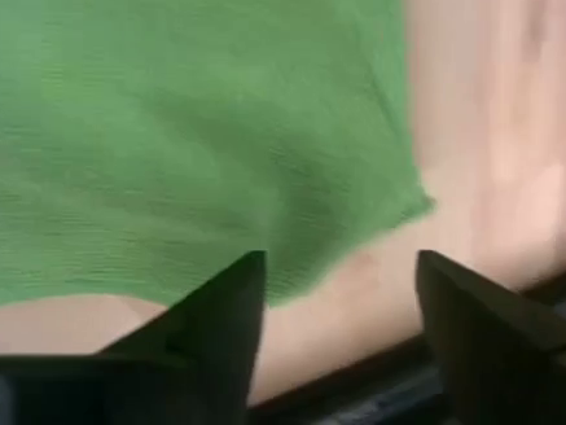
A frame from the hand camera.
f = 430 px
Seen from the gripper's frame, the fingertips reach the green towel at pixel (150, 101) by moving 6 centimetres left, 4 centimetres up and 3 centimetres forward.
